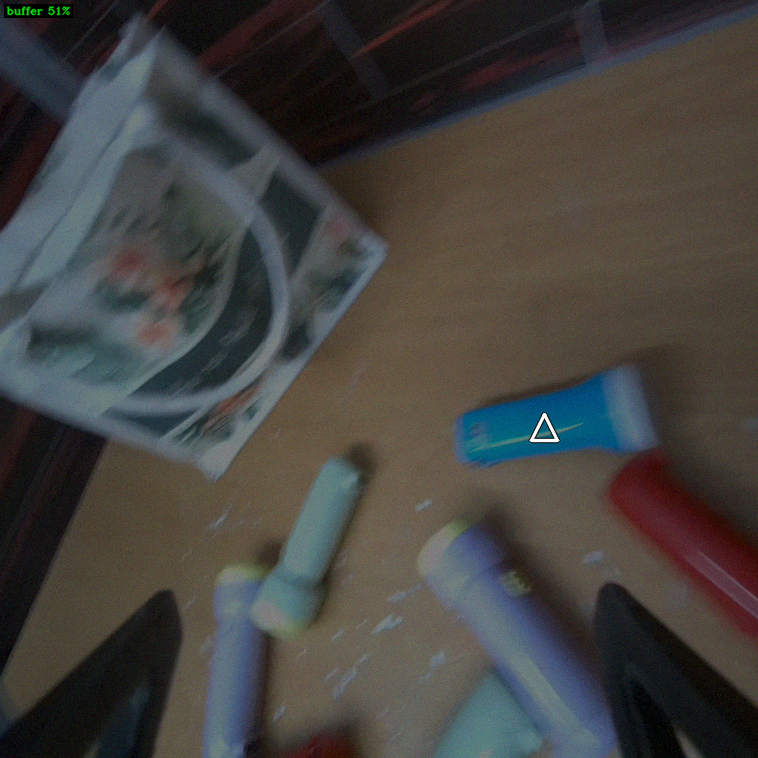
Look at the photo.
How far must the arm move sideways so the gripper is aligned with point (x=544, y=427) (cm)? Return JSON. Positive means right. {"right_cm": 10.0}
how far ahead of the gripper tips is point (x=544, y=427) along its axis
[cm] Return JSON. {"answer_cm": 16.5}
